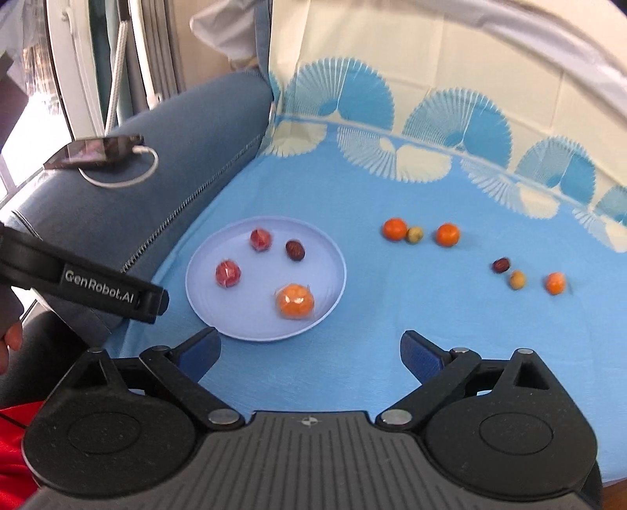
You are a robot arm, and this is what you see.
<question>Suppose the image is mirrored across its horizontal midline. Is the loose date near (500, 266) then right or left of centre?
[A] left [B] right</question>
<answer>[B]</answer>
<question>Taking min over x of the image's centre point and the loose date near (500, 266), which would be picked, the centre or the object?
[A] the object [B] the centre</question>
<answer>[B]</answer>
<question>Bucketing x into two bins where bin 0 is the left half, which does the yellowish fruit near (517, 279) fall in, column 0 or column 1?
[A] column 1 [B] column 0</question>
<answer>[A]</answer>
